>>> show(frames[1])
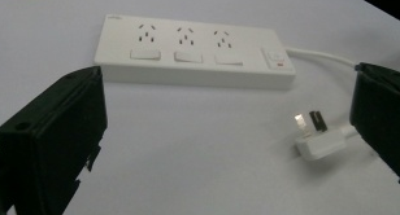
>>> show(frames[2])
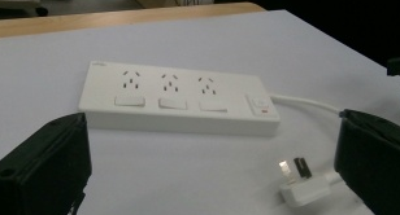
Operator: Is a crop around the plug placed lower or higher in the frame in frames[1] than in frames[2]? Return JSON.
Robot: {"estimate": "higher"}
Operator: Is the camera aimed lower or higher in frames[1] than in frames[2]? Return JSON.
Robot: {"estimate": "lower"}
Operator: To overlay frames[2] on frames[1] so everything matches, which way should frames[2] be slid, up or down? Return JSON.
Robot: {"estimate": "up"}
